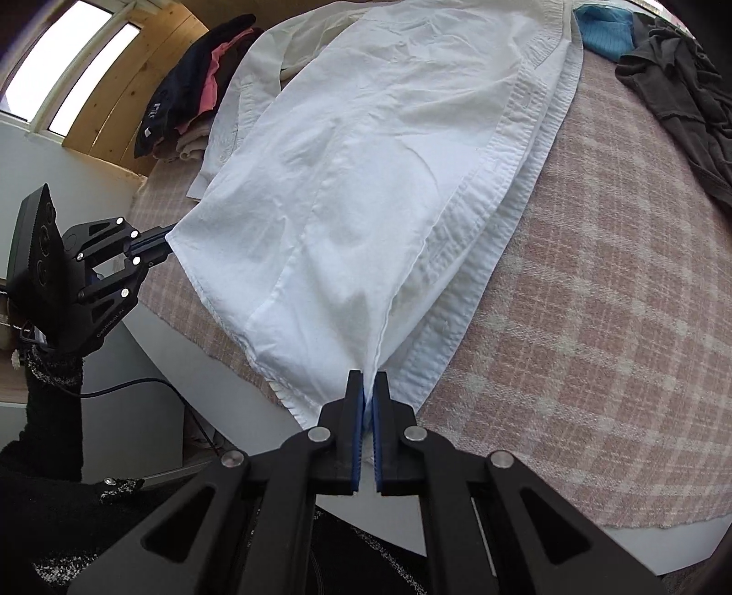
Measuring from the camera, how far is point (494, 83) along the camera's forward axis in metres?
0.133

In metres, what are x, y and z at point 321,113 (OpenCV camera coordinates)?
(-0.035, -0.150, 0.180)

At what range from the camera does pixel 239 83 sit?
0.233m

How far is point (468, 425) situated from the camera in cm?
14.3

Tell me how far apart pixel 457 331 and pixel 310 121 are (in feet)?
0.607

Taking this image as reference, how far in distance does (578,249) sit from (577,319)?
0.131 feet

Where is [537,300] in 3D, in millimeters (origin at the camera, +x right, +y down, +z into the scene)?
(94, -3, 135)

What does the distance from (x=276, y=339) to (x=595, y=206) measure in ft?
0.683

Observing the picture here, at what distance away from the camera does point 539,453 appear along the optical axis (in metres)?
0.121

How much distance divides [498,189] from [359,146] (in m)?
0.093

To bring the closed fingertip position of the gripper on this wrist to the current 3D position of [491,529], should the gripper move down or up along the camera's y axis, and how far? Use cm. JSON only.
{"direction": "down", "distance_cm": 2.1}

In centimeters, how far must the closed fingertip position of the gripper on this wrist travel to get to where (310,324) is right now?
4.8

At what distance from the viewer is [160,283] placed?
0.287 m

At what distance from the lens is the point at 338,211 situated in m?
0.162

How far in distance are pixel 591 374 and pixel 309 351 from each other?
15.8 centimetres

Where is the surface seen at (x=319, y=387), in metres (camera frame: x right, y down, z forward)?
(-0.026, 0.044, 0.146)

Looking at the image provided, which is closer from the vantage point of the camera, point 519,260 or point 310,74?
point 519,260

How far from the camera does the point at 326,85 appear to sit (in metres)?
0.185

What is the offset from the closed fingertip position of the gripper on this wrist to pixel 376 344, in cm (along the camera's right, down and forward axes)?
(0.3, -1.8, 0.2)

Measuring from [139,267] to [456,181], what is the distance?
0.772 ft

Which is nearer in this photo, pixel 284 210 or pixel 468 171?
pixel 468 171

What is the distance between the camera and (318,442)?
75 mm

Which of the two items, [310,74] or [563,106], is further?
[310,74]

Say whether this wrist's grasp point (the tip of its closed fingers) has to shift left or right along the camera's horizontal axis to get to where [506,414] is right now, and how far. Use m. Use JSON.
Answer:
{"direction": "right", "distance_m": 0.076}

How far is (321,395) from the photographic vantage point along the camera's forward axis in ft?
0.483
